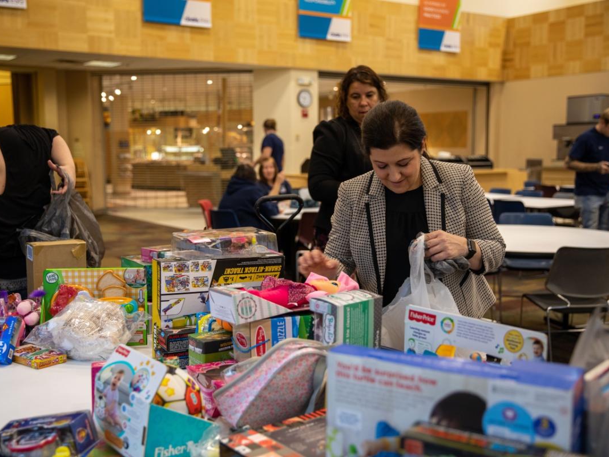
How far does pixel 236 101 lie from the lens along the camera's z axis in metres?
12.8

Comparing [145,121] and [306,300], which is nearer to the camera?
[306,300]

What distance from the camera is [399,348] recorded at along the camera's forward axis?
1758 mm

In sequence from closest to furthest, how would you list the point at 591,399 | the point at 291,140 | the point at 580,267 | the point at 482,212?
the point at 591,399, the point at 482,212, the point at 580,267, the point at 291,140

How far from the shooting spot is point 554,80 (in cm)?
1377

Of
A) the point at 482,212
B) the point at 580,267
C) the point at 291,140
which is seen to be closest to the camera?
the point at 482,212

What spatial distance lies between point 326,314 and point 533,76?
14.0 m

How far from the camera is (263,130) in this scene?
11.3 metres

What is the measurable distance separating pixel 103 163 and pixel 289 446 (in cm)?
1237

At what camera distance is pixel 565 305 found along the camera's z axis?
4047 mm

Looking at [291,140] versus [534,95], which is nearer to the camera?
[291,140]

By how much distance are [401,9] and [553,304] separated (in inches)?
382

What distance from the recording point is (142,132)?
1335 centimetres

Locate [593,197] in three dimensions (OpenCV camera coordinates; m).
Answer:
(2.99, -0.32, 6.78)

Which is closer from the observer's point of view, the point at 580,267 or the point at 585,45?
the point at 580,267

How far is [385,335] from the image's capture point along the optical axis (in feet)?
5.78

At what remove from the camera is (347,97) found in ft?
9.71

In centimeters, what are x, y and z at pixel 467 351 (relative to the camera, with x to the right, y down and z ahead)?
(37, 28, 147)

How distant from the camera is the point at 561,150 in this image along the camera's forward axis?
43.1 feet

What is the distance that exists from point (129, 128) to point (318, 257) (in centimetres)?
1200

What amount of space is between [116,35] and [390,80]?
5818 millimetres

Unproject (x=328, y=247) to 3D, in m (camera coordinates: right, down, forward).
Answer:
(0.08, 0.06, 2.23)

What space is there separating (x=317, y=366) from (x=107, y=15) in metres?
9.27
